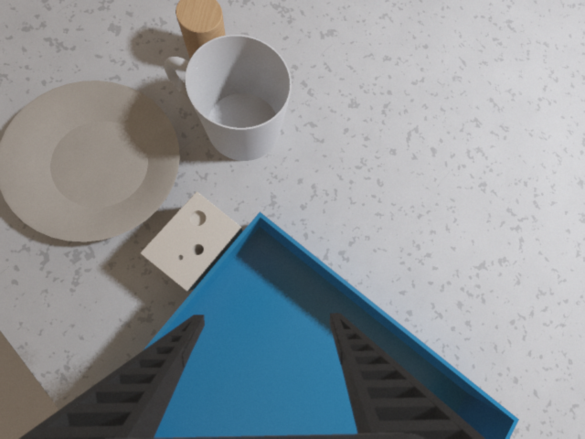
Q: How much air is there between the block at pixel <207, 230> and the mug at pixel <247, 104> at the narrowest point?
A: 6 cm
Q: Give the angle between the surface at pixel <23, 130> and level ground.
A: 27°
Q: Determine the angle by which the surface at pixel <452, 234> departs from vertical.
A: 90°
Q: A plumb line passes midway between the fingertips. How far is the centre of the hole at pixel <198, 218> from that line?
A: 9 cm
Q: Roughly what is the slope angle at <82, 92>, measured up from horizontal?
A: 27°
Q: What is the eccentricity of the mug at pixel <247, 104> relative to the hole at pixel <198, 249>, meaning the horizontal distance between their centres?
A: 15 cm
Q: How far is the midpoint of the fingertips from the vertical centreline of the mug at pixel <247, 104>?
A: 19 cm
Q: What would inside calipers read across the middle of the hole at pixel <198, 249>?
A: 1 cm
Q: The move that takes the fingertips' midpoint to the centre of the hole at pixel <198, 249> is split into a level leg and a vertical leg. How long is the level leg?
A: 7 cm
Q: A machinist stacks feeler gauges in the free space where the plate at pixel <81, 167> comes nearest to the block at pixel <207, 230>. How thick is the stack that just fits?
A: 3 cm
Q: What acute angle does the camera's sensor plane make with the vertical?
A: 78°
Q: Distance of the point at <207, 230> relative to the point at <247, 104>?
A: 17 cm
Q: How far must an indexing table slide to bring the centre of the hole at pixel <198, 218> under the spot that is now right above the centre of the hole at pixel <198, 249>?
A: 3 cm
